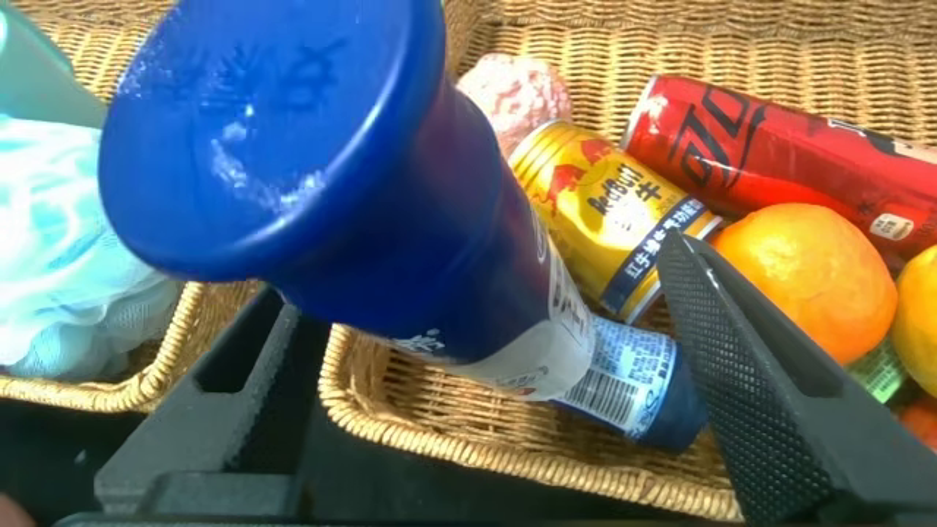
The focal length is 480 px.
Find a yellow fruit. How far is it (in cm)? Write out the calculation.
Location: (915, 316)
Opposite edges: (914, 258), (914, 378)
Span in pixels = 378 - 258 = 120 px
Actual span ≈ 4.9 cm
Distance = focal length * actual span / span in pixels = 480 * 4.9 / 120 = 19.6 cm
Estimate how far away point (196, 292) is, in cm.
21.8
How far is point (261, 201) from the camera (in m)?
0.06
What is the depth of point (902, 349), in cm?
19.3
